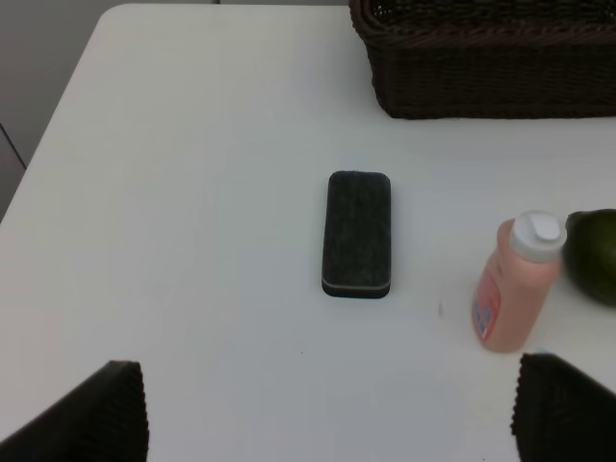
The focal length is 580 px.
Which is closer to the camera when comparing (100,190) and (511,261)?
(511,261)

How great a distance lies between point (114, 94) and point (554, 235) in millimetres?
367

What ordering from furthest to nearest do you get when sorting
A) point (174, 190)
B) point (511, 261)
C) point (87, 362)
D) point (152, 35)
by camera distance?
1. point (152, 35)
2. point (174, 190)
3. point (87, 362)
4. point (511, 261)

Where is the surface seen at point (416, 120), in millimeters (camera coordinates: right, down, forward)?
(85, -83, 456)

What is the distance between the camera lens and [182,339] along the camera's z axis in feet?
1.157

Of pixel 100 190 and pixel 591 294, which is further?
pixel 100 190

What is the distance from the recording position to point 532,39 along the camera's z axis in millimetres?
386

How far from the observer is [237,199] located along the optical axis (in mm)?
416

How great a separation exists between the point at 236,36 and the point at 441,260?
0.287m

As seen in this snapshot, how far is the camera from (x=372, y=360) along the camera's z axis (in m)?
0.340

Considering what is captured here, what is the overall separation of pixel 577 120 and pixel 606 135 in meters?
0.023

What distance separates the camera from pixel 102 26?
54.9 cm

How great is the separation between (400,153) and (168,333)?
8.27 inches

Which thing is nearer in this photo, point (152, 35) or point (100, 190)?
point (100, 190)

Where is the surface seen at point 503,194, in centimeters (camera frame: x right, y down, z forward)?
(13.7, -2.3, 40.8)

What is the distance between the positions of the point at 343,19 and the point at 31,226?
0.319 meters

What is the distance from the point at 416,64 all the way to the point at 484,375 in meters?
0.216

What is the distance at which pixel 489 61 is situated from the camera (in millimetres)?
408

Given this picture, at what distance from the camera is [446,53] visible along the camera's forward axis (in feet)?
1.327

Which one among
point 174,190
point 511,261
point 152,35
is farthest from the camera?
point 152,35

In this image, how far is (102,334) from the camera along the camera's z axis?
35.7cm

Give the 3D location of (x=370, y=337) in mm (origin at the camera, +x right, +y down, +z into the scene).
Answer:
(38, 65, 348)

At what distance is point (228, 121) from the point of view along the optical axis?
46.4 cm
